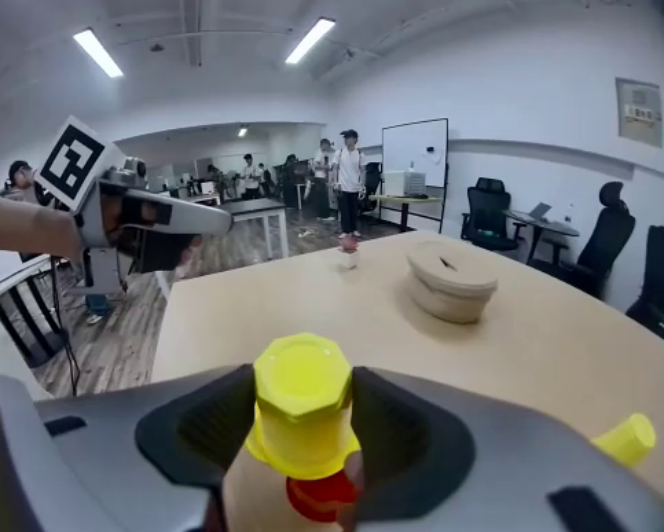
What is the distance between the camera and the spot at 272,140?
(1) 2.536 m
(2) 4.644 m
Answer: (2) 4.644 m
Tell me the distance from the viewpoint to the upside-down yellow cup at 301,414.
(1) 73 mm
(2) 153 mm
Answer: (1) 73 mm
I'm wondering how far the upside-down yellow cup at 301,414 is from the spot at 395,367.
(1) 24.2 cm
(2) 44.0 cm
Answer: (1) 24.2 cm
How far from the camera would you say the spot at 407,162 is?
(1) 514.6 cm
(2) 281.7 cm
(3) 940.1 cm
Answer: (2) 281.7 cm
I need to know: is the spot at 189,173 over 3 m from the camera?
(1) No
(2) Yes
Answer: (2) Yes
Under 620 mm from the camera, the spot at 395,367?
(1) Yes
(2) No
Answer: (1) Yes
